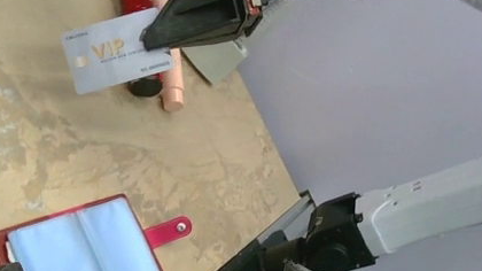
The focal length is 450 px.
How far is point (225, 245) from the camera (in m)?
0.56
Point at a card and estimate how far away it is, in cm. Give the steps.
Location: (106, 53)
Edge pixels: (108, 21), (126, 81)
Size in the image = sqrt((126 - 108)^2 + (81 - 21)^2) = 63 px
Actual size: about 5.2 cm
Distance = focal length * actual size / size in the image = 450 * 5.2 / 63 = 37.1 cm
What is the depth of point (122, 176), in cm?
45.6
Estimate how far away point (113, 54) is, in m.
0.37
